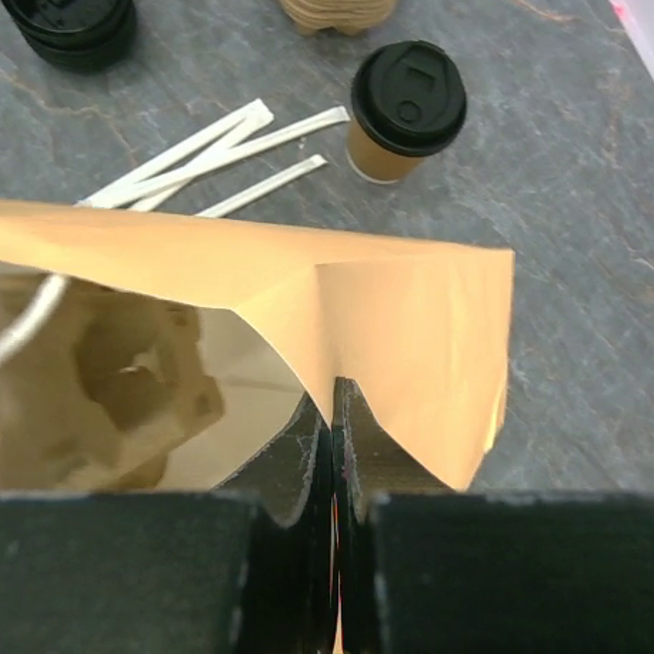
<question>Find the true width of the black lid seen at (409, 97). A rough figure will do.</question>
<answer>8 centimeters</answer>
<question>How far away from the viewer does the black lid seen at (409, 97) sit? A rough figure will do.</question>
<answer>40 centimeters</answer>
